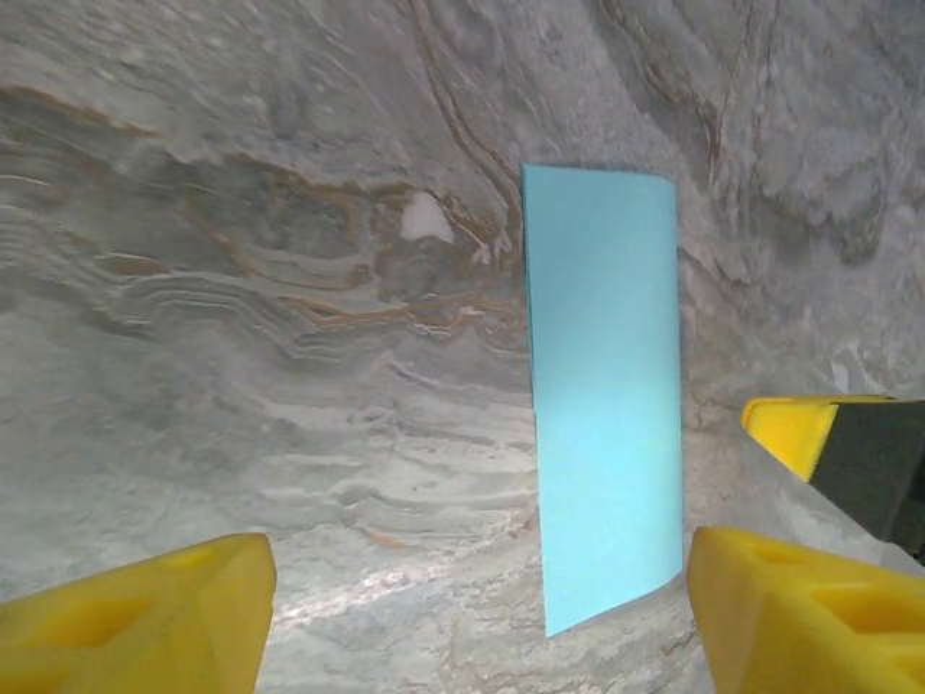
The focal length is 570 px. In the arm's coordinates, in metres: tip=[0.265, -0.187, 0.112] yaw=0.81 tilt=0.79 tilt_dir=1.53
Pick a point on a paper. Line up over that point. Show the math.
Paper: at (599, 227)
Going straight down, the gripper lands at: (281, 474)
Offset right in the image ≈ 0.142 m
Offset up in the image ≈ 0.096 m
Image right, in the arm's axes = (cos(yaw), sin(yaw)) = (cos(0.81), sin(0.81)) = (0.689, 0.724)
Image up, in the arm's axes = (-sin(yaw), cos(yaw)) = (-0.724, 0.689)
Move = offset right * image right + offset up * image up = 0.142 * (0.689, 0.724) + 0.096 * (-0.724, 0.689) = (0.028, 0.169) m
Goal = tip + move = (0.265, -0.187) + (0.028, 0.169) = (0.293, -0.018) m
Length of the move = sqrt(0.028^2 + 0.169^2) = 0.171 m
Already lined up (within 0.02 m)? 0.171 >= 0.02, so no
